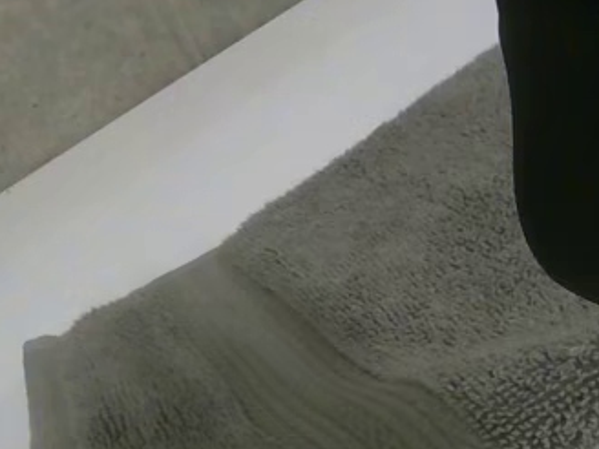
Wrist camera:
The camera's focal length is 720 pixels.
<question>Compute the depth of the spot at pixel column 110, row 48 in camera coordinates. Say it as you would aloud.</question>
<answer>sixty-three centimetres</answer>
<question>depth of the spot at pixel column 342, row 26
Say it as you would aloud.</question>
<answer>sixty-two centimetres</answer>
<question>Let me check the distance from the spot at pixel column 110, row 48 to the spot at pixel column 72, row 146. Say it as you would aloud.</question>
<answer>ten centimetres</answer>
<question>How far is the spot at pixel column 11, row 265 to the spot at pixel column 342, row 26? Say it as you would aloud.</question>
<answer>thirty-four centimetres</answer>
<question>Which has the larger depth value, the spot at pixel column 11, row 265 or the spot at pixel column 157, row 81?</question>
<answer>the spot at pixel column 157, row 81</answer>
